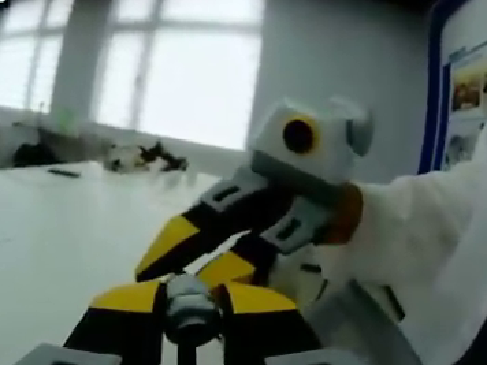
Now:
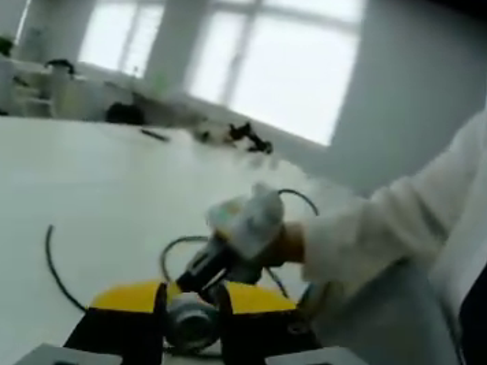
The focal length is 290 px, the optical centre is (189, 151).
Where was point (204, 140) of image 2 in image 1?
[115, 168]
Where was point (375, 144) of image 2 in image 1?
hidden
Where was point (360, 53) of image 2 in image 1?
[263, 54]
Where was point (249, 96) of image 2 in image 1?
[157, 114]
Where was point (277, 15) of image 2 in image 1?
[176, 28]
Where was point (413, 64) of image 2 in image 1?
[320, 54]
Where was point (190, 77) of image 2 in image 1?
[96, 104]
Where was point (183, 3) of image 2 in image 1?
[82, 29]
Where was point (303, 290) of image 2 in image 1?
hidden
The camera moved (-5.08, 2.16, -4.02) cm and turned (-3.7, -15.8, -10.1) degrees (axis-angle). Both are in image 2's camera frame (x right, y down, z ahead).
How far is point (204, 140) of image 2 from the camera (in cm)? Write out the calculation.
Same point in image 1: (115, 168)
Lens distortion: small
With the camera's turn undone = (115, 168) rotated by (3.7, 15.8, 10.1) degrees = (196, 143)
Shift in x = 196 − 204 = -8 px, too small to triangulate
Depth by eye ≈ 176.1 cm
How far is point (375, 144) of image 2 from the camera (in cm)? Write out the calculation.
Same point in image 1: hidden, so can't triangulate
Depth by eye ≈ 197.8 cm
